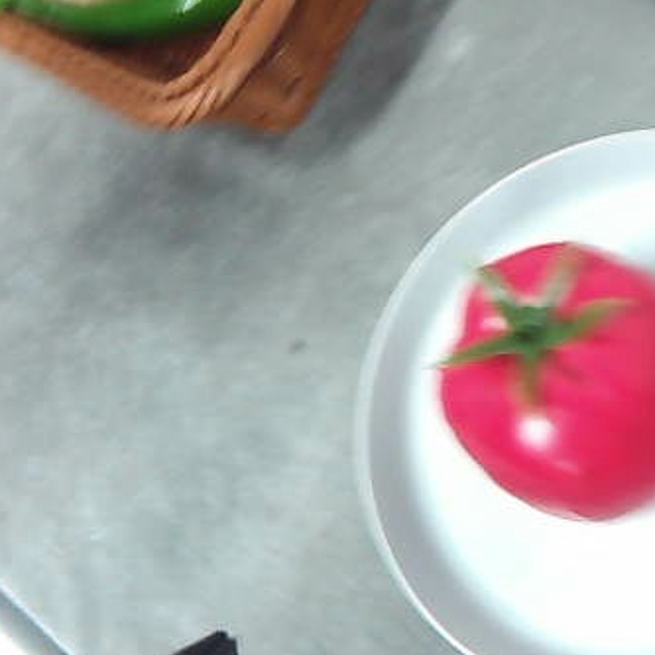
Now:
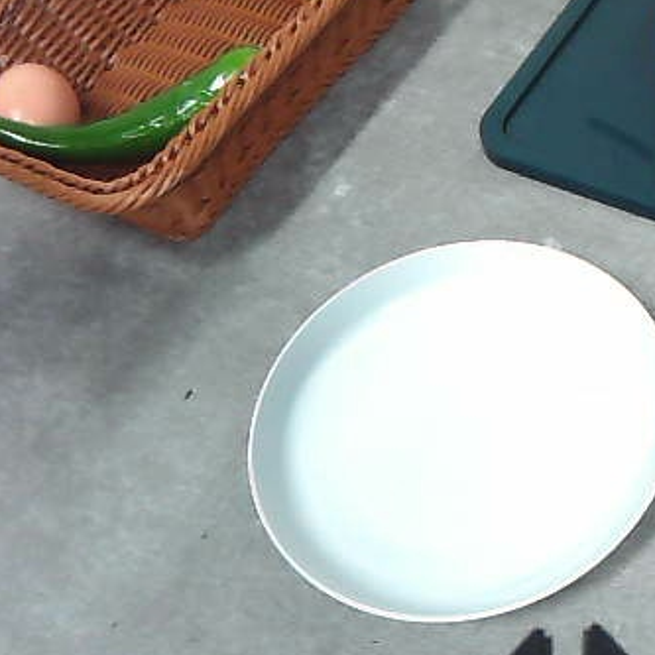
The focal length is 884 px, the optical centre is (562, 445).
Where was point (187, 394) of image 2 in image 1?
[297, 346]
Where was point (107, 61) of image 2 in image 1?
out of view
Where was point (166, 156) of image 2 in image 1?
[227, 41]
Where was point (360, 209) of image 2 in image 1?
[488, 73]
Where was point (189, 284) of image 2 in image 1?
[290, 193]
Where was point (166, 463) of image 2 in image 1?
[278, 437]
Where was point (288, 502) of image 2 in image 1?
[409, 508]
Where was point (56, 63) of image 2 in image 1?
out of view
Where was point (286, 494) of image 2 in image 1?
[407, 497]
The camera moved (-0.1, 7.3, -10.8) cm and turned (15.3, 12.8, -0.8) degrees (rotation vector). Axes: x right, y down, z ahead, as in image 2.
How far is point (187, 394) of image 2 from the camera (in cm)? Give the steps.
In image 1: (297, 346)
Lens distortion: small
Corrected for the turn = (297, 346) rotated by (-15.3, -12.8, 0.8) degrees = (59, 581)
Shift in y = 581 - 394 = 187 px
Pixels from centre = 581 - 445 = 136 px
Depth = (focal length × move down - pixels from centre × move ahead) / shift = (884 × 7.3 - 136 × (-10.8)) / 187 = (6453.2 - (-1468.8)) / 187 = 7922 / 187 = 42.4 cm
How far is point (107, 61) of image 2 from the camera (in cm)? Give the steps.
In image 1: out of view, so can't triangulate
Depth by eye ≈ 53.9 cm
